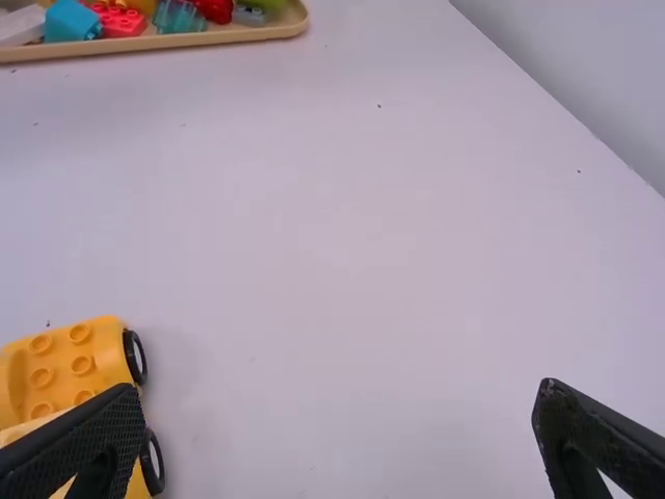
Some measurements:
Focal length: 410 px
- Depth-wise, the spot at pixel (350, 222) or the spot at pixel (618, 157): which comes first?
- The spot at pixel (350, 222)
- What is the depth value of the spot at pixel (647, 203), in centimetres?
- 32 centimetres
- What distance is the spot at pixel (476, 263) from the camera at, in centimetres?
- 27 centimetres
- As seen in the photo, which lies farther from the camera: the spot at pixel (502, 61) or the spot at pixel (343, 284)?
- The spot at pixel (502, 61)
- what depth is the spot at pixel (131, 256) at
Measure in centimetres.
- 24 centimetres
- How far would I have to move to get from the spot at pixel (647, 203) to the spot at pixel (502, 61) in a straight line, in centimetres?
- 21 centimetres
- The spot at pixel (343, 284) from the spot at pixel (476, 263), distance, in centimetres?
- 9 centimetres
